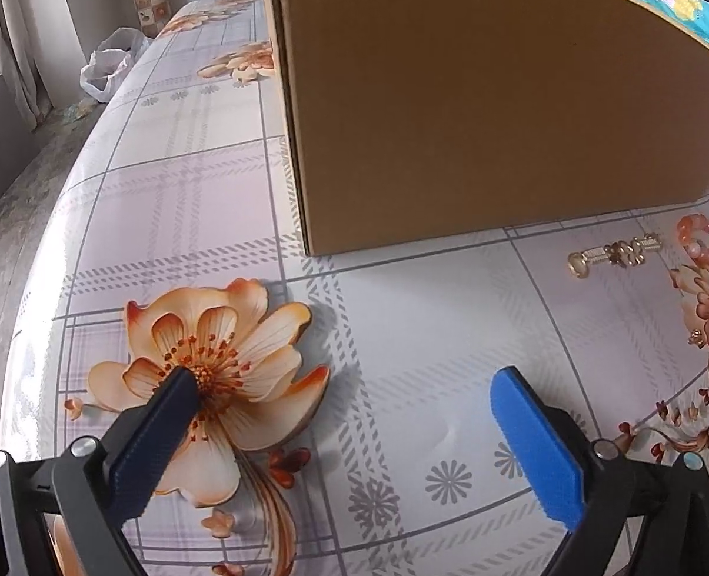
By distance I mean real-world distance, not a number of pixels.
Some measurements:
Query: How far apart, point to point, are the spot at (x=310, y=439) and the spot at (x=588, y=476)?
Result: 8.3 centimetres
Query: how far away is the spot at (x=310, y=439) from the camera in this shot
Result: 10.9 centimetres
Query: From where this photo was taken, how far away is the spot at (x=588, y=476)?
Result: 6.0 centimetres
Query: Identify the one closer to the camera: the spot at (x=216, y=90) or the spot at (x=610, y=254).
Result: the spot at (x=610, y=254)
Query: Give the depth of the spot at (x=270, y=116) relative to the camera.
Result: 20.5 centimetres
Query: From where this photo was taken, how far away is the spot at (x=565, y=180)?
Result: 13.4 centimetres
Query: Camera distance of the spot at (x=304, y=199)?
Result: 11.7 centimetres
